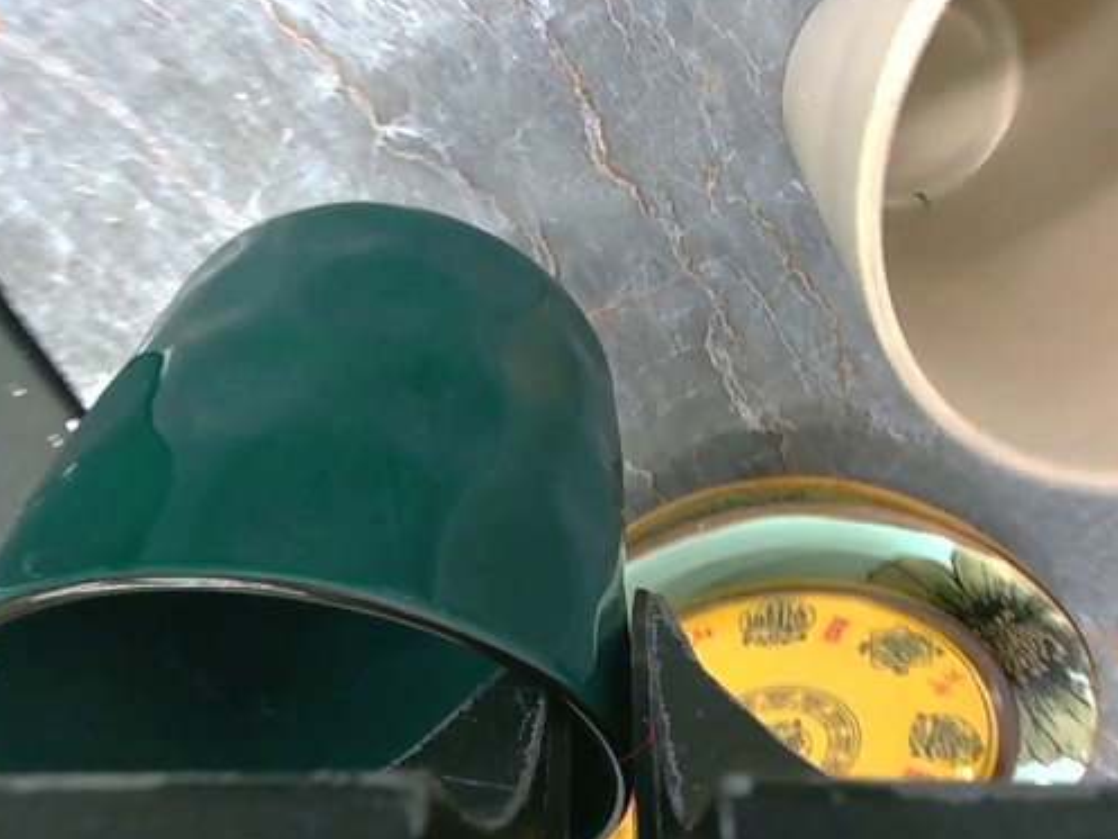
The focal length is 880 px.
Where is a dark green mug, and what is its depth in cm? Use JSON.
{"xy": [334, 509], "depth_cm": 9.1}
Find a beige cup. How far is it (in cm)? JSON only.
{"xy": [1067, 151], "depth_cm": 20.2}
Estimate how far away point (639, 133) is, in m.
0.222
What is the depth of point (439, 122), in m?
0.220
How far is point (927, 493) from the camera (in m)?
0.273
